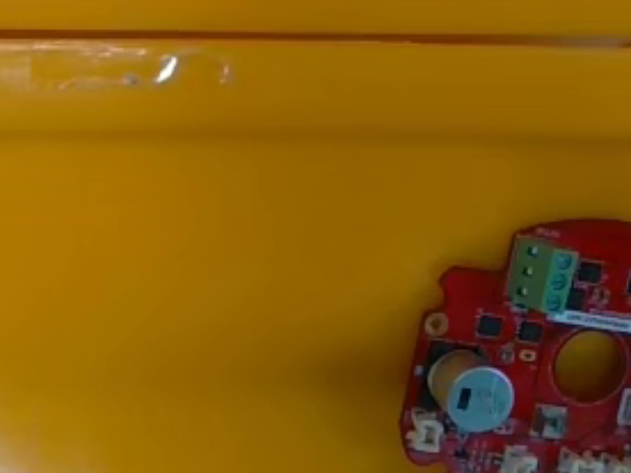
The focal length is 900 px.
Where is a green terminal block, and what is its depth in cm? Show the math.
Location: (536, 273)
Edge pixels: (532, 309), (548, 243)
Size in the image = √((548 − 532)² + (309 − 243)²) = 68 px
Actual size ≈ 1.7 cm
Depth = focal length × actual size / size in the image = 900 × 1.7 / 68 = 22.5 cm
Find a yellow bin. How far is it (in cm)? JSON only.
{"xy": [83, 65], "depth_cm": 14.1}
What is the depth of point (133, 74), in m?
0.142
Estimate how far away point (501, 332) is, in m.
0.224
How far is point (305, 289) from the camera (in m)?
0.225
